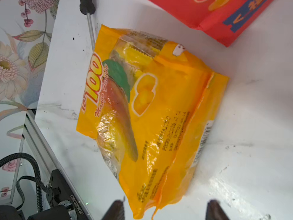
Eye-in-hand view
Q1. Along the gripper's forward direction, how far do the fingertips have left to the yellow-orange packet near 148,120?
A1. 72 millimeters

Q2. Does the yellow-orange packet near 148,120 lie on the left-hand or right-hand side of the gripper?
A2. left

